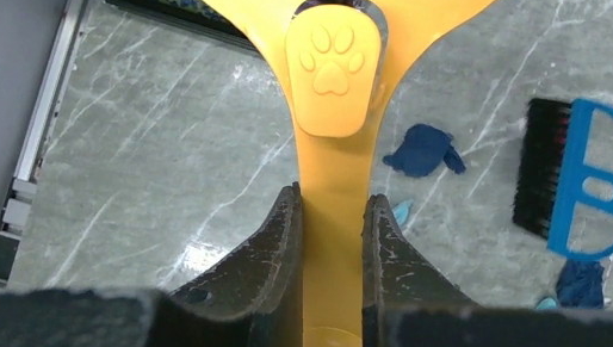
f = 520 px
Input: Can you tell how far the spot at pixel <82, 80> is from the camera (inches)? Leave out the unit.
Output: 18.1
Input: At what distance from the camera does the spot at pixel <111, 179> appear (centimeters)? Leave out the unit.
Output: 46.4
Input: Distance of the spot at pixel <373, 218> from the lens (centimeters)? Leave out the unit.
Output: 12.2
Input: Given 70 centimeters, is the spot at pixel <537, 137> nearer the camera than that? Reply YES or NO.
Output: YES.
